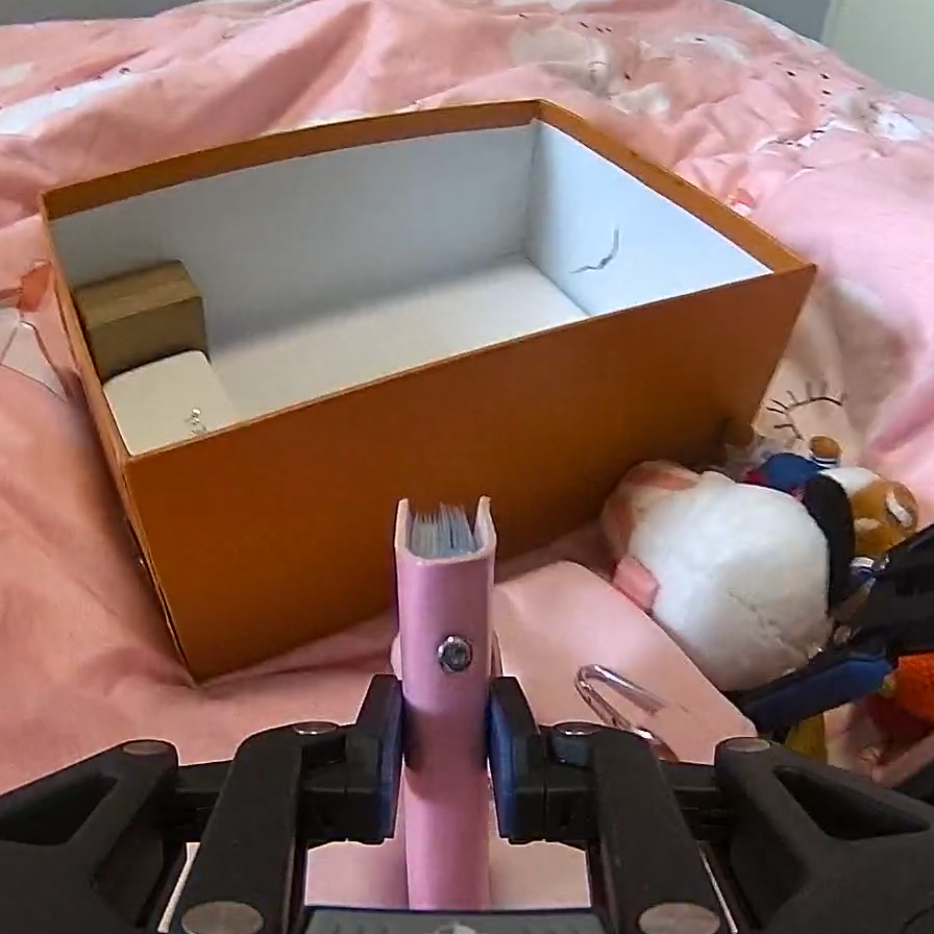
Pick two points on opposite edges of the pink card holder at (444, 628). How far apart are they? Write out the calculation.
Actual size ≈ 1.5 cm
Edge pixels: (405, 702), (487, 704)
Apparent size = √((487 - 405)² + (704 - 702)²) = 82 px
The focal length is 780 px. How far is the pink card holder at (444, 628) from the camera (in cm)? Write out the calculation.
Distance from the camera = focal length × actual size / apparent size = 780 × 1.5 / 82 = 14.3 cm
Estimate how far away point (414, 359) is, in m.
0.429
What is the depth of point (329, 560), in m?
0.274
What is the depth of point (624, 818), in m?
0.083
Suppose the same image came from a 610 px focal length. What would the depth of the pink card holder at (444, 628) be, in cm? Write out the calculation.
Distance from the camera = focal length × actual size / apparent size = 610 × 1.5 / 82 = 11.2 cm
